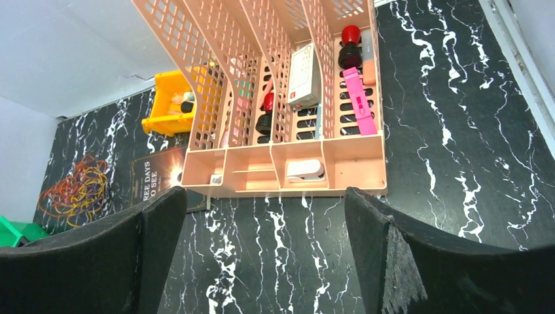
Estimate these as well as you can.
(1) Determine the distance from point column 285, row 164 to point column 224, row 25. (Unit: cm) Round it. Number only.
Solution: 27
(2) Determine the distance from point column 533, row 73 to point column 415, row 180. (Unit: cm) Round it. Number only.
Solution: 23
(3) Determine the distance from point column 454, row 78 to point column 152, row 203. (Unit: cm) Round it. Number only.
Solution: 50
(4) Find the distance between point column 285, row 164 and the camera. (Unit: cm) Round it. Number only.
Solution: 47
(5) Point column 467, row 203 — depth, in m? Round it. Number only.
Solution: 0.39
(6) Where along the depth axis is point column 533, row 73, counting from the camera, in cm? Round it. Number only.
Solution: 41
